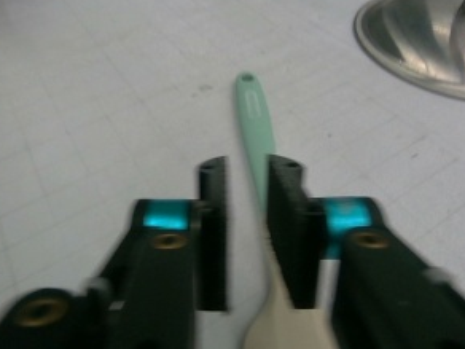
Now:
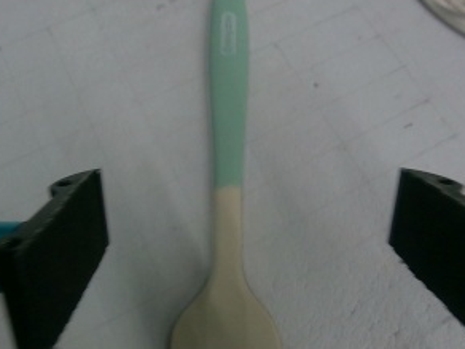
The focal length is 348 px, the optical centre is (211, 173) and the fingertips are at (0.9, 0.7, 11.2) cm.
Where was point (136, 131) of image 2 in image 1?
[185, 180]
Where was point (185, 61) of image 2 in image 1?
[220, 127]
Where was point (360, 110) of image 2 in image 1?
[371, 149]
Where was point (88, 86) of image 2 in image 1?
[141, 152]
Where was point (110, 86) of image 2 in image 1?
[160, 151]
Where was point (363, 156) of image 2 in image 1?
[384, 182]
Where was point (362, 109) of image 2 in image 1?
[372, 148]
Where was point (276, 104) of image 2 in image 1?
[300, 150]
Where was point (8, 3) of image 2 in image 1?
[75, 103]
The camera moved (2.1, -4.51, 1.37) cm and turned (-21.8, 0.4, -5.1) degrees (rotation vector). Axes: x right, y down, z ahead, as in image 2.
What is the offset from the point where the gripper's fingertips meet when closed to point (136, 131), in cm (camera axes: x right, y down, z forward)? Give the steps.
Match in image 1: (185, 180)
Lens distortion: small
With the camera's turn undone = (185, 180) rotated by (21.8, -0.4, 5.1) degrees = (186, 39)
Disparity in y = 39 - 131 = -92 px
Pixels from centre = 39 - 173 = -134 px
Depth = (focal length * move down - pixels from centre * move ahead) / disparity = (348 * (-4.51) - (-134) * 1.37) / (-92) = (-1569.48 - (-183.58)) / (-92) = -1385.9 / (-92) = 15.1 cm
Right of the camera = (x - centre x) * depth / focal length = (136 - 211) * 15.1 / 348 = -3.3 cm
Down from the camera = (y - centre y) * depth / focal length = (131 - 173) * 15.1 / 348 = -1.8 cm
Offset = (right, down, depth) - fingertips = (-3.3, -1.8, 15.1) - (0.9, 0.7, 11.2) = (-4.2, -2.5, 3.9) cm
Between the fingers? no
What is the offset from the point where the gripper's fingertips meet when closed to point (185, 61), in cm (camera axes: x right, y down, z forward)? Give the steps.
Match in image 1: (220, 127)
Lens distortion: small
With the camera's turn undone = (220, 127) rotated by (21.8, -0.4, 5.1) degrees = (230, -21)
Disparity in y = -21 - 61 = -82 px
Pixels from centre = -21 - 173 = -194 px
Depth = (focal length * move down - pixels from centre * move ahead) / disparity = (348 * (-4.51) - (-194) * 1.37) / (-82) = (-1569.48 - (-265.78)) / (-82) = -1303.7 / (-82) = 15.9 cm
Right of the camera = (x - centre x) * depth / focal length = (185 - 211) * 15.9 / 348 = -1.2 cm
Down from the camera = (y - centre y) * depth / focal length = (61 - 173) * 15.9 / 348 = -5.1 cm
Offset = (right, down, depth) - fingertips = (-1.2, -5.1, 15.9) - (0.9, 0.7, 11.2) = (-2.1, -5.8, 4.7) cm
Between the fingers? no
